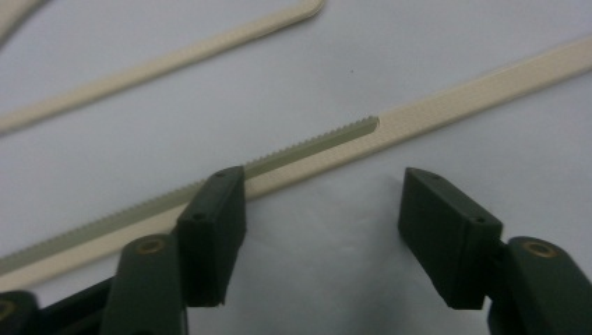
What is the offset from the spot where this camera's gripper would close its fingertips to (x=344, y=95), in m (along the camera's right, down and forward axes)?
(0.010, -0.034, 0.003)

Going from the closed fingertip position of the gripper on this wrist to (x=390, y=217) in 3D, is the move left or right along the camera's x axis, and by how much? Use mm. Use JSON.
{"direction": "right", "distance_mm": 25}

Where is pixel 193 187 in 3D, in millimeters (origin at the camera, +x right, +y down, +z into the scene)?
(-37, 7, 109)

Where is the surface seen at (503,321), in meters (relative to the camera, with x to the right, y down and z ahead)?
(0.042, 0.032, 0.061)

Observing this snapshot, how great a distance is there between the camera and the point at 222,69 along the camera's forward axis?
0.117m

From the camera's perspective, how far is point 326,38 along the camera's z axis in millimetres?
118

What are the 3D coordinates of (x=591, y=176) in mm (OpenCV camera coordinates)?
(108, 3, 110)

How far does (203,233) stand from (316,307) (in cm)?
6.0

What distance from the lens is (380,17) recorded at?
120 mm

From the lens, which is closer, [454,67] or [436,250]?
[436,250]

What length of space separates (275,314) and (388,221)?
0.051 meters

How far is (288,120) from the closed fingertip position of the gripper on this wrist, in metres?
0.027

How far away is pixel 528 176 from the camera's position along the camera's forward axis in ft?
0.363

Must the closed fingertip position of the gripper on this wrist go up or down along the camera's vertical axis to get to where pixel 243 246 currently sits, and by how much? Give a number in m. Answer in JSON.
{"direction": "down", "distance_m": 0.021}

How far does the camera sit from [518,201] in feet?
0.359

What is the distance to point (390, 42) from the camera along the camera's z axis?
11.8cm

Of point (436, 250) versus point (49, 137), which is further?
point (49, 137)

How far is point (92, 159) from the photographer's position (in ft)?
0.364

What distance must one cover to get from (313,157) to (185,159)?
0.047 meters

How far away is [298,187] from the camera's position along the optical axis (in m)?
0.110

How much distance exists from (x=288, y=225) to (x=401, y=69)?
0.073 meters

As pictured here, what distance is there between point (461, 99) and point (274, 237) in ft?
0.286

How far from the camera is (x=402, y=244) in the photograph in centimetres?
10.8

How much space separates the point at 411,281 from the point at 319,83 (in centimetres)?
7.9
